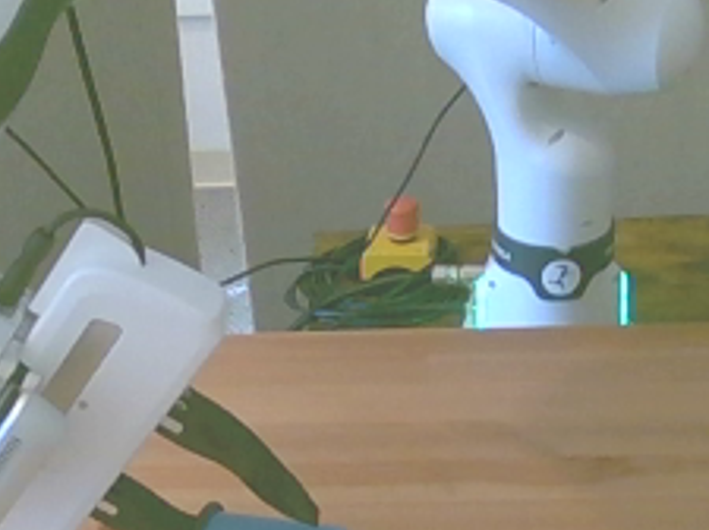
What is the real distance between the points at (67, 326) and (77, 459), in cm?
7.6
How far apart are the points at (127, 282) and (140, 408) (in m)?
0.067
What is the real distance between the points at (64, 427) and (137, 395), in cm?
4.2
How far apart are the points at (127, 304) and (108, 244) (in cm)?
2.8
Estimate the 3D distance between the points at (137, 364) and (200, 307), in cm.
4.0
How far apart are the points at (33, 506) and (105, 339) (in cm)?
11.0
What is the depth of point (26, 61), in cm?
50.6
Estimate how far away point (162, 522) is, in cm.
63.2
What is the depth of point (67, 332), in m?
0.553
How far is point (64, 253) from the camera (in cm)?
54.5
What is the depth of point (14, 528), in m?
0.625
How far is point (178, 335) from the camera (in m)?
0.551
